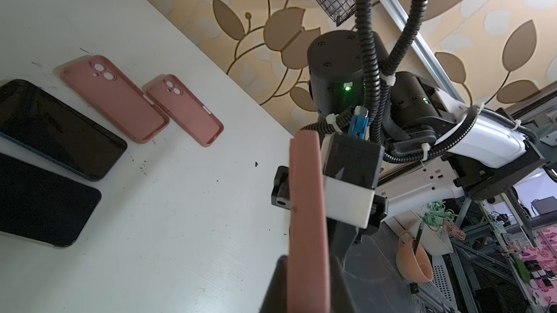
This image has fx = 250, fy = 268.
Q: I need the width of the pink phone case at (114,95). Answer in centimetres. Just the number.
A: 7.5
Q: How long would a straight line from the black phone at (18,110) to the pink phone case at (114,95) be? Answer in centimetres. Just the number.
A: 11.3
Q: In terms of depth, which comes first from the camera: the black phone at (18,110) or the pink phone case at (114,95)?
A: black phone
